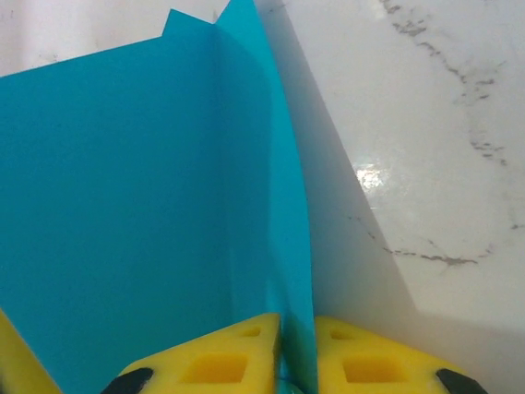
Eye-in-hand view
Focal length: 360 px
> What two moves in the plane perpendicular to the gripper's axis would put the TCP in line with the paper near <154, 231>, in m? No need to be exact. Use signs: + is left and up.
[+0.04, +0.02]
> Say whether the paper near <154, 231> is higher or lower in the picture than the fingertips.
higher
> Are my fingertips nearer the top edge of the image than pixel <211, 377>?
yes
